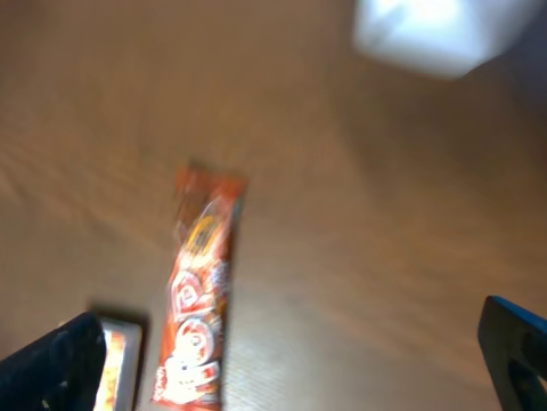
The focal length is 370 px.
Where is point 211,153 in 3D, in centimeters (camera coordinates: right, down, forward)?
(-4.7, -3.9, 28.1)

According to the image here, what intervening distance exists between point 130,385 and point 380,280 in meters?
0.19

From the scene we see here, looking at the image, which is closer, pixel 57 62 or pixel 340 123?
pixel 340 123

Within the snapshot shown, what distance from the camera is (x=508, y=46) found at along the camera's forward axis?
0.820ft

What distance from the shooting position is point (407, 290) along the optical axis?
25.0 cm

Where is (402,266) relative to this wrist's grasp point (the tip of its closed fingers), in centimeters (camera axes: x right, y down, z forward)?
(8.7, 0.7, 15.7)

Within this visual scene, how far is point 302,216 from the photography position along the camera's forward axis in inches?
10.47

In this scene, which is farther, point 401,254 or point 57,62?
point 57,62

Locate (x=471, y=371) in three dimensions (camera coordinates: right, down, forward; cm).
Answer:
(13.1, 11.0, 24.0)

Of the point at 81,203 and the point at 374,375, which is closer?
the point at 374,375

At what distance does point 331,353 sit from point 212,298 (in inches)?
3.64

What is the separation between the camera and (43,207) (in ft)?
0.99

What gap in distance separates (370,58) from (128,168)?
0.20m

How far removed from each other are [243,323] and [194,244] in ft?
0.22

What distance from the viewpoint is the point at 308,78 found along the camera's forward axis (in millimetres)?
272

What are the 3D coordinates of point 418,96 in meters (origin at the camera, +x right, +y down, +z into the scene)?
(0.103, -0.077, 0.257)

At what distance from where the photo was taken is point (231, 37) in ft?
0.94

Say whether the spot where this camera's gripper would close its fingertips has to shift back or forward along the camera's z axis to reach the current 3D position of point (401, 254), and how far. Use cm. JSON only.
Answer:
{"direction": "forward", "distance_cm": 15.7}

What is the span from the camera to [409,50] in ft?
0.86

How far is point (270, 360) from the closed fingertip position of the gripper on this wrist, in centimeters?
18.5

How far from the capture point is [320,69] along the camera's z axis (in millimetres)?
271

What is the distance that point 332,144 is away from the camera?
26.5 cm

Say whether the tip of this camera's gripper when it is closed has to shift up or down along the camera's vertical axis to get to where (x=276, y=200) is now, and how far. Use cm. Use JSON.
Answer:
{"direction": "up", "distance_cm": 3.8}

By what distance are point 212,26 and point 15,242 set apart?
0.775 ft

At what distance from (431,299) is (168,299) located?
0.616 ft
